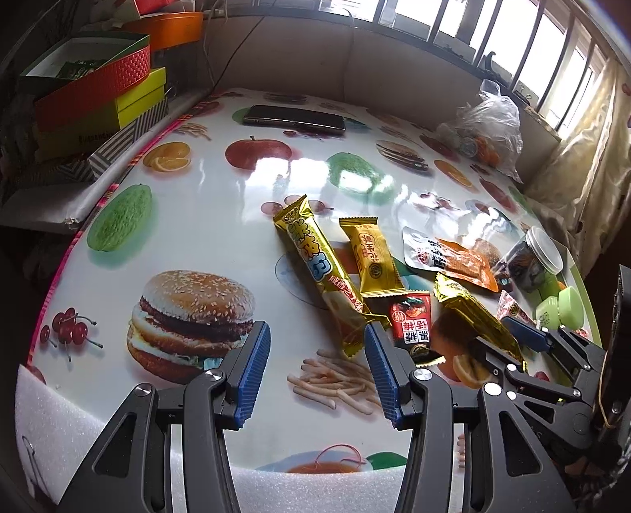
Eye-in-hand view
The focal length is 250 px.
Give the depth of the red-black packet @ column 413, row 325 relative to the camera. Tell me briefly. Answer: 160 millimetres or so.
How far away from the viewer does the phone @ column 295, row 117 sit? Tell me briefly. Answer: The phone @ column 295, row 117 sits about 351 millimetres away.
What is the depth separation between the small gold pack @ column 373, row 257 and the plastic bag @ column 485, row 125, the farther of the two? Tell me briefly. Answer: Around 201 millimetres deeper.
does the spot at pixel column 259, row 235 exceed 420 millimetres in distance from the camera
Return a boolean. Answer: False
